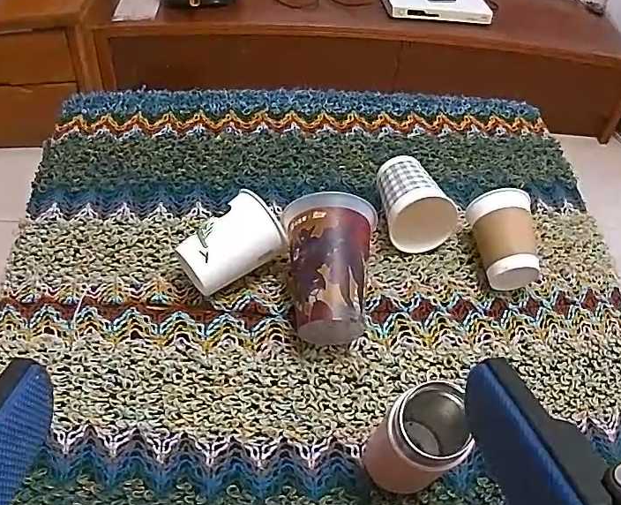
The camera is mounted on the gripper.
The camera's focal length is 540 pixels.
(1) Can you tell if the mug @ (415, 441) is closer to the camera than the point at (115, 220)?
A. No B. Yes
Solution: B. Yes
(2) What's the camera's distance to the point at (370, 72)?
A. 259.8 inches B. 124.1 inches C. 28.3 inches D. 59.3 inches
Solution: D. 59.3 inches
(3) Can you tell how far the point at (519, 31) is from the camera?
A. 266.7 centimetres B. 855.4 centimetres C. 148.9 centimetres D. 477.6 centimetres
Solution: C. 148.9 centimetres
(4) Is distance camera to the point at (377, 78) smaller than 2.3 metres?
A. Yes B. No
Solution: A. Yes
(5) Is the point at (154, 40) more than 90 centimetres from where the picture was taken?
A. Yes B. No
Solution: A. Yes
